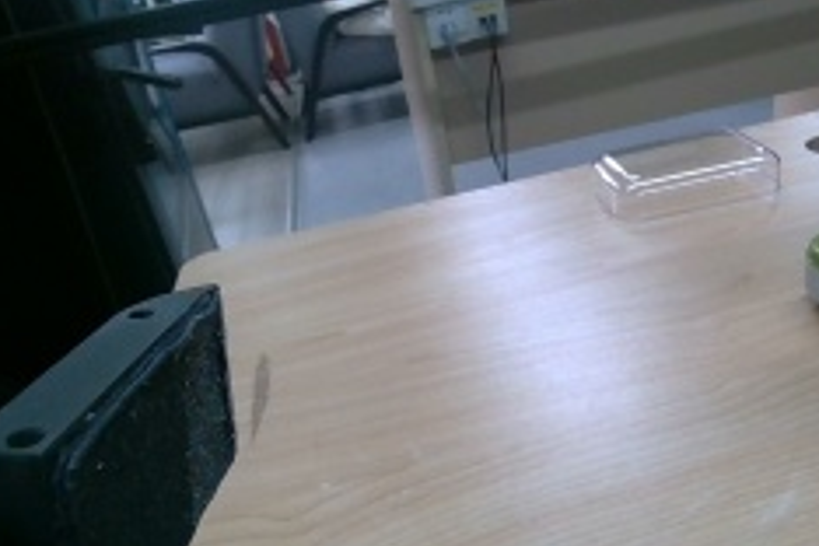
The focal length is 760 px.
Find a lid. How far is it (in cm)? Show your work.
Location: (687, 173)
Endpoints: (596, 192), (774, 157)
Span in the image = √((774 − 596)² + (192 − 157)²) = 181 px
True span ≈ 13.5 cm
Distance = focal length × true span / span in the image = 760 × 13.5 / 181 = 56.7 cm
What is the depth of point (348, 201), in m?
2.498
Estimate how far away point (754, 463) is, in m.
0.326
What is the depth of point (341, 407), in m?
0.420
